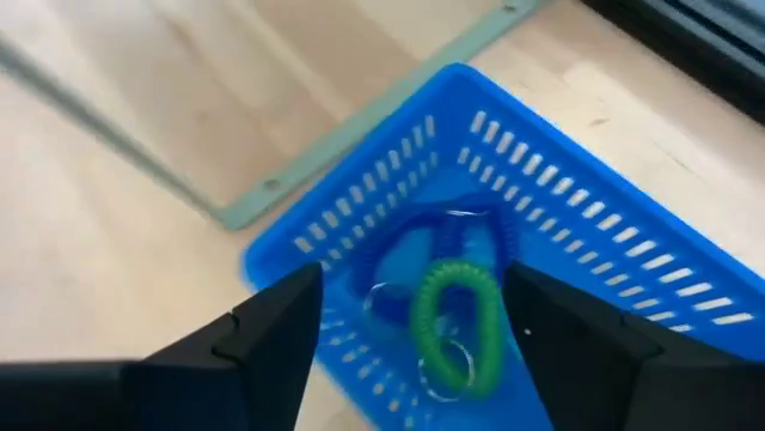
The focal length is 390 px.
Q: In the image, should the green coil move up or down to reach the blue basket at (463, 143)?
A: up
Q: Should the robot shift its gripper right or left to close the space between the gripper and the green coil?
A: right
Q: For lining up with the blue basket at (463, 143), which lateral direction is correct for the gripper?
A: right
